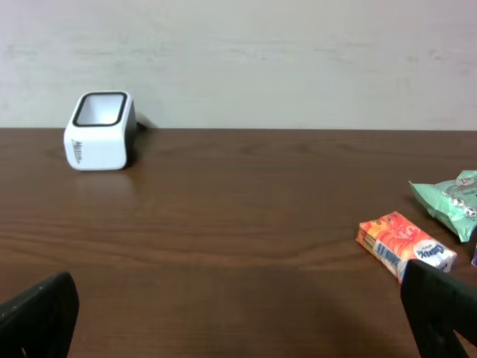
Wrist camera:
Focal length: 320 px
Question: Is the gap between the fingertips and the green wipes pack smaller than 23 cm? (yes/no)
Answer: No.

